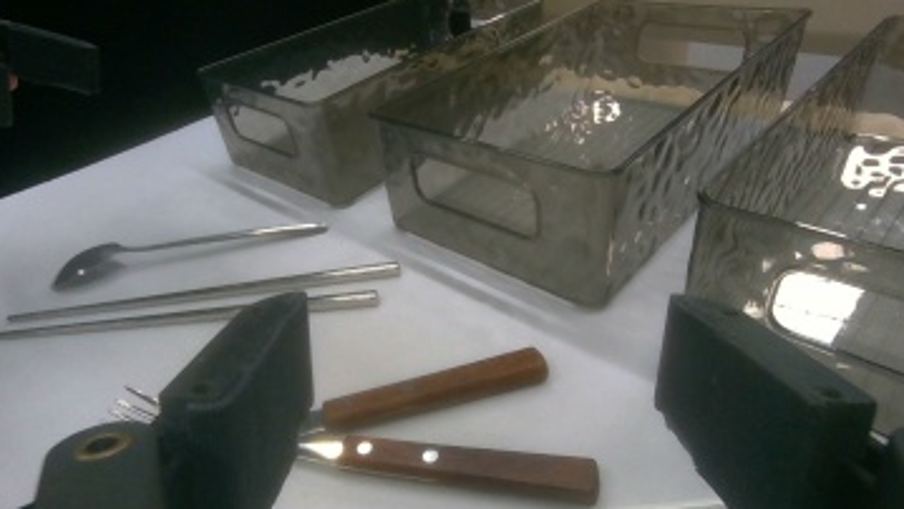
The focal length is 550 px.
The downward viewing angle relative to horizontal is 35°.
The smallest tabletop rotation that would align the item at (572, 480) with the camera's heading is 75°.
